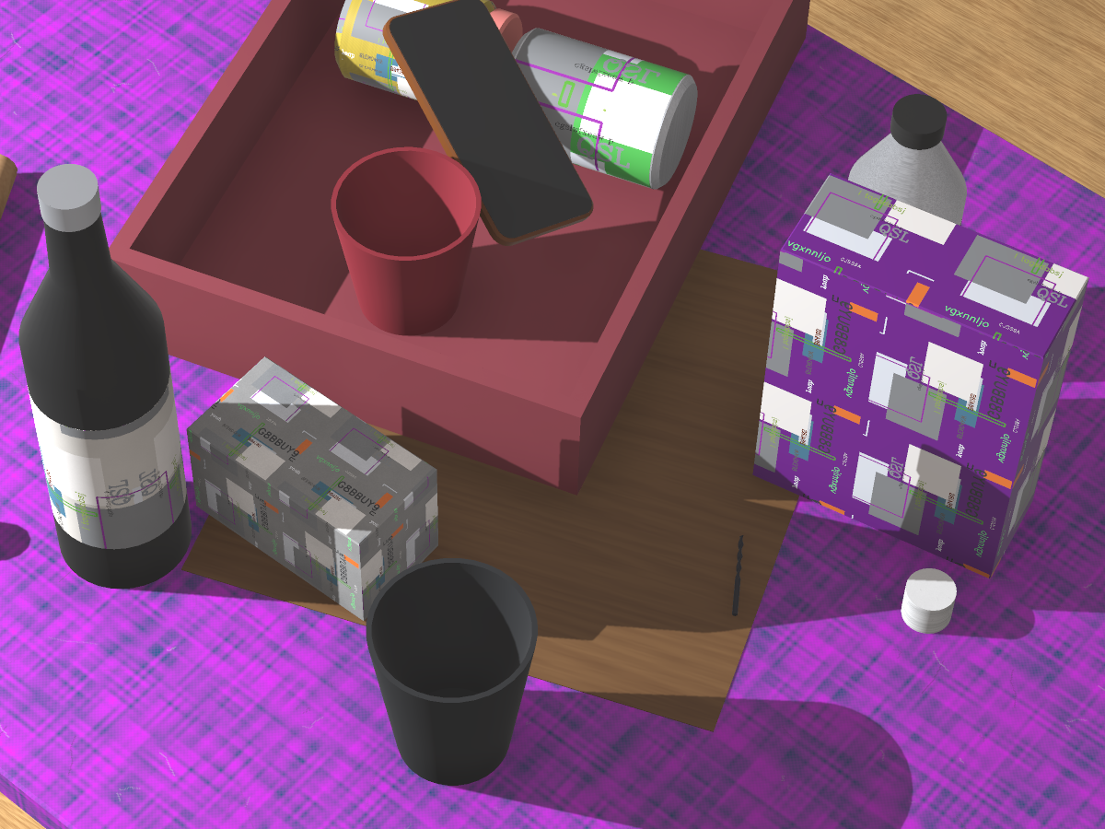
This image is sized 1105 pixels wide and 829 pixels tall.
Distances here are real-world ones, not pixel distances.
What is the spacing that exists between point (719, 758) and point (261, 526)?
0.948 ft

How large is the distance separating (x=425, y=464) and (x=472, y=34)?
12.34 inches

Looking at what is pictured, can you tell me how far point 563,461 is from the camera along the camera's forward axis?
5.649 feet

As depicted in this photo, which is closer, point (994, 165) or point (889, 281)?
point (889, 281)

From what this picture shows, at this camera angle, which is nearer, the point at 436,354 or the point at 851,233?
the point at 851,233

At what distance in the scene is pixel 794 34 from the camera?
192.5cm

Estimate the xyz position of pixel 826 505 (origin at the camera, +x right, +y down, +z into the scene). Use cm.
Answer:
(15.9, 5.3, 173.9)

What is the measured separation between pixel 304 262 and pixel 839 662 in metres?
0.422

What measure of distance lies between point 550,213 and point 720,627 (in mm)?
284

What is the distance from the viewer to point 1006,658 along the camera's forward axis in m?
1.682

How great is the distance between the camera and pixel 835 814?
1.620 meters

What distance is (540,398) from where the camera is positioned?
1.691 meters

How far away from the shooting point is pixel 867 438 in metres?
1.673

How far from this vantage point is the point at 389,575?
1.683 m

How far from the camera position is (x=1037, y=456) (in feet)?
5.524

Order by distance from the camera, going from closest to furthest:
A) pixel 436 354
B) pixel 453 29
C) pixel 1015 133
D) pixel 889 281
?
1. pixel 889 281
2. pixel 436 354
3. pixel 453 29
4. pixel 1015 133

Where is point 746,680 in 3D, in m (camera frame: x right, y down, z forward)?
(0.108, 0.148, 1.670)
